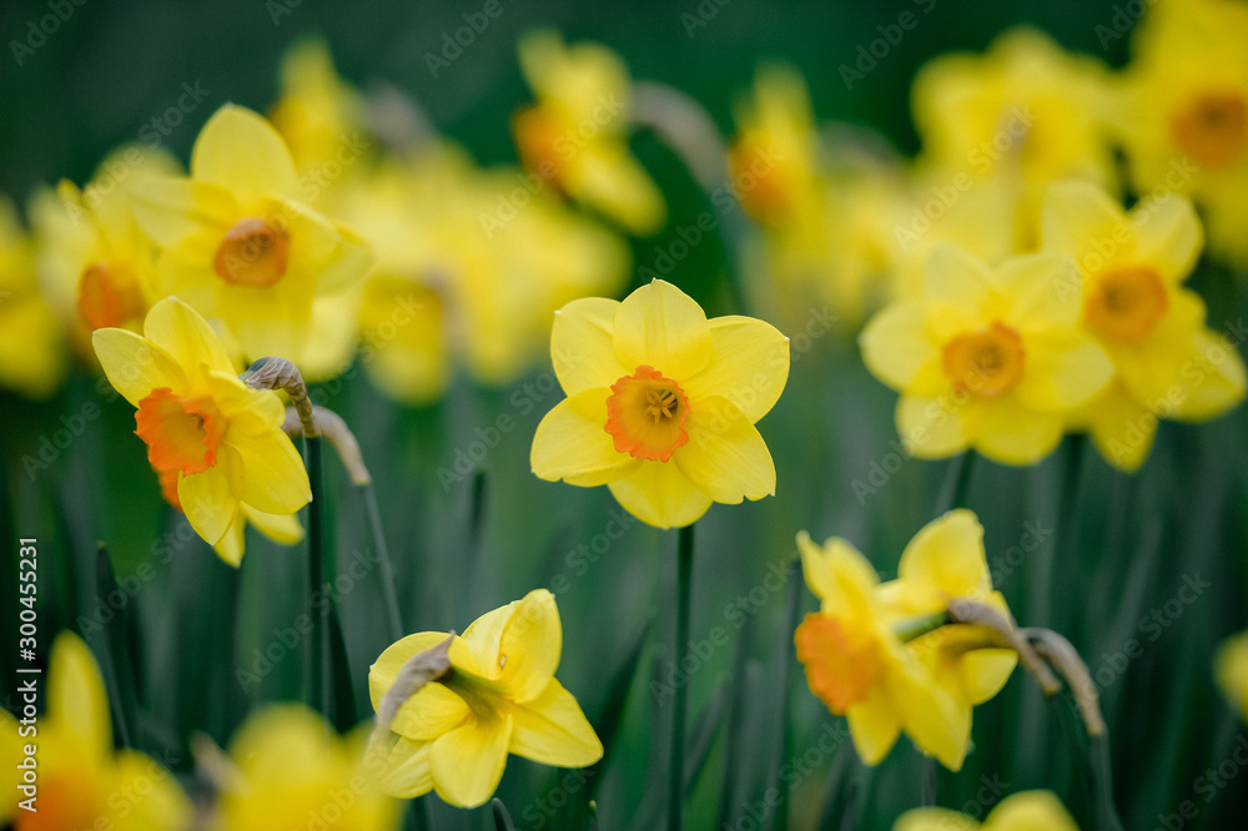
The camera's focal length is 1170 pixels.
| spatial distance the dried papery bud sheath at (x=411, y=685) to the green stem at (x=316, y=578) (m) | 0.087 |
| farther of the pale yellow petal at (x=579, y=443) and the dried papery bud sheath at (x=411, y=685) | pale yellow petal |
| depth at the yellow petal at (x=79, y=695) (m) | 0.321 |
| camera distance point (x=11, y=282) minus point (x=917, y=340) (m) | 0.106 |
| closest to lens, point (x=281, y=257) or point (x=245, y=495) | point (x=245, y=495) |
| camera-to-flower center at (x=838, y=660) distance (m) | 0.342 |
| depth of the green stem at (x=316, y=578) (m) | 0.390 |
